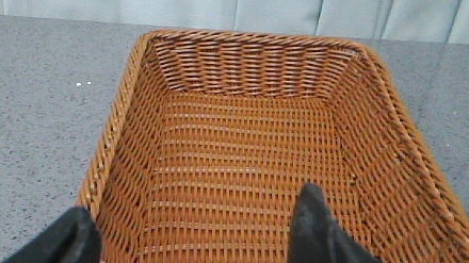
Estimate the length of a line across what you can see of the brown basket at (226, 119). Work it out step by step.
True span ~ 24.3 cm
Edge pixels: (86, 177), (442, 177)
Span in pixels = 442 - 86 = 356 px
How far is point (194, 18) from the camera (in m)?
0.727
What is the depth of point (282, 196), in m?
0.421
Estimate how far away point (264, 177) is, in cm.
44.0
